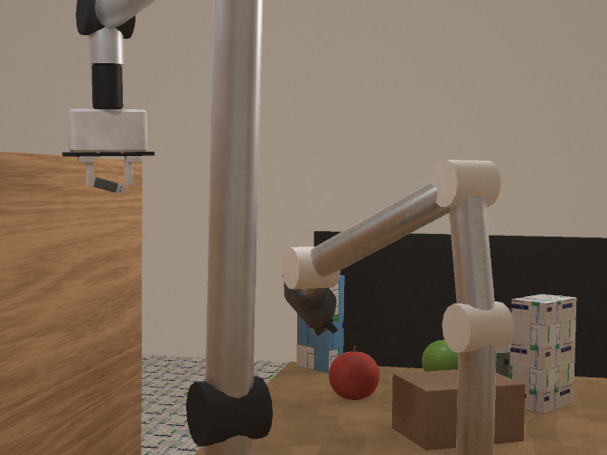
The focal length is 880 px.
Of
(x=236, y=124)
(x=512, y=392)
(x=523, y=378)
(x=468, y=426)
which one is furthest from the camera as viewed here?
(x=523, y=378)

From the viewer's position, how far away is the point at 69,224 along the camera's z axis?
145.3 cm

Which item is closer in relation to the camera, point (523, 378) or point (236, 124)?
point (236, 124)

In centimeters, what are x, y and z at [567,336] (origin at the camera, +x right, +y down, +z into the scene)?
(42.0, 17.3, 139.7)

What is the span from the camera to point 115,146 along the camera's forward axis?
1.249m

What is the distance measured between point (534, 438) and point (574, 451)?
0.071m

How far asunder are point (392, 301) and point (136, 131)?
910 millimetres

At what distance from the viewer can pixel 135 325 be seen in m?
1.755

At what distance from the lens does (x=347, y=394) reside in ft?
4.597

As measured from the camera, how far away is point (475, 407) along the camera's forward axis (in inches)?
37.92

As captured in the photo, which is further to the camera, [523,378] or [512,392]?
[523,378]

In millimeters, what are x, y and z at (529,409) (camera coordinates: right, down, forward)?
(352, 283, 1368)

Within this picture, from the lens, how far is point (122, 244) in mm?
1677

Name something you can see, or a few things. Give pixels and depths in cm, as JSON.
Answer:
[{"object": "plug", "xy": [108, 185], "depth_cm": 126.0}, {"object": "box", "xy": [544, 349], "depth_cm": 134.8}]

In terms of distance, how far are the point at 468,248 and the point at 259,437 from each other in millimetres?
305

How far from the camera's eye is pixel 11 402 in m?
1.282

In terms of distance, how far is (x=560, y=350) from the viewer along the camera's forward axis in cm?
138.2

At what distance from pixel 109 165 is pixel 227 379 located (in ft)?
2.760
